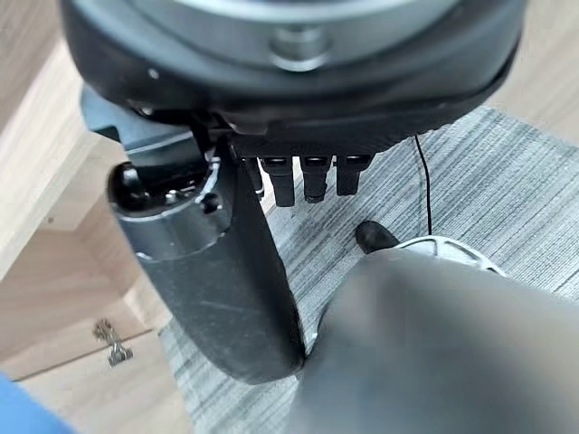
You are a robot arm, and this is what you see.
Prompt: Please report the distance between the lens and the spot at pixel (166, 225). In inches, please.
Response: I'd estimate 2.1 in.

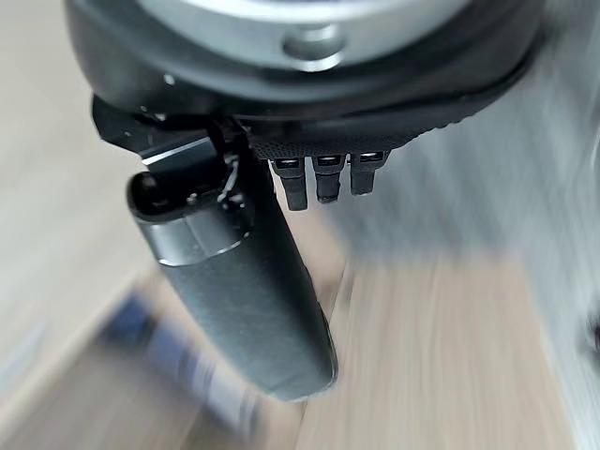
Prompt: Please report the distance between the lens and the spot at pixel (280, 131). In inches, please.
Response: I'd estimate 2.6 in.

